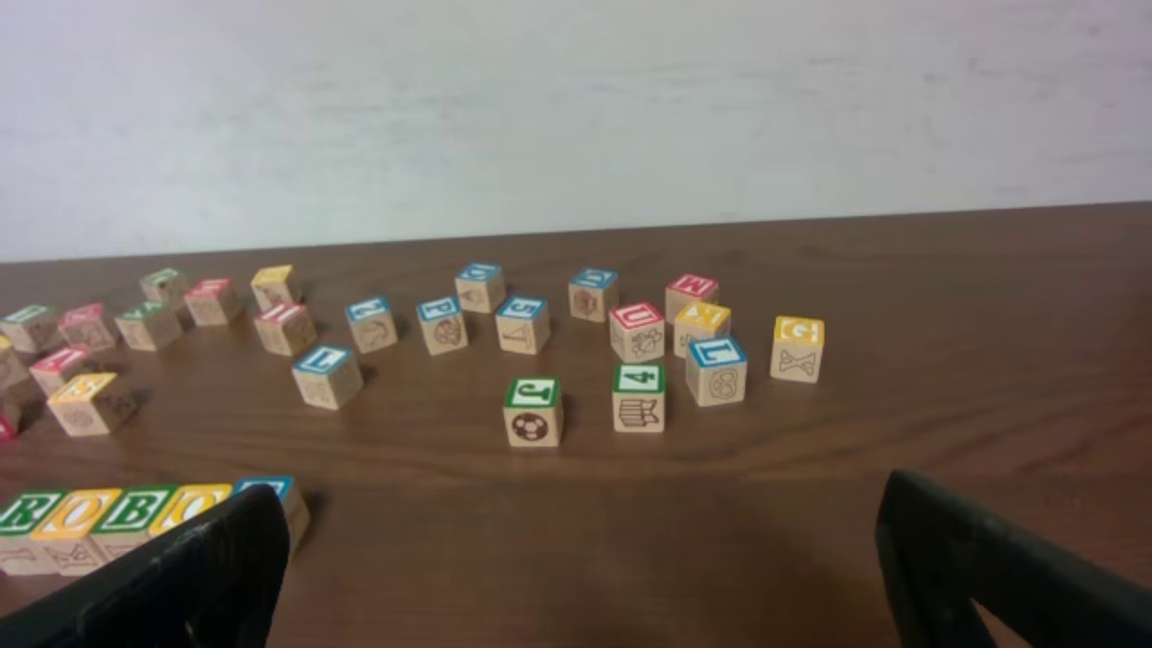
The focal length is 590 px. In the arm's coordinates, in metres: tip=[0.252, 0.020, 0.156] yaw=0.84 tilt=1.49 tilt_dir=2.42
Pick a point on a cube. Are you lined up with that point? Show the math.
Cube: at (533, 405)
Going straight down, the gripper lands: below the picture
Gap right in the picture ≈ -0.036 m
Gap up in the picture ≈ 0.203 m
Picture right, in the arm's axes = (cos(yaw), sin(yaw)) = (cos(0.84), sin(0.84)) = (0.667, 0.745)
Picture up, in the arm's axes = (-sin(yaw), cos(yaw)) = (-0.745, 0.667)
Move = gap right · picture right + gap up · picture up = -0.036 · (0.667, 0.745) + 0.203 · (-0.745, 0.667) = (-0.175, 0.109) m
Goal = tip + move = (0.252, 0.020) + (-0.175, 0.109) = (0.077, 0.129) m
Length of the move = √((-0.175)² + 0.109²) = 0.206 m
Lined up (within 0.02 m)? 0.206 ≥ 0.02, so no
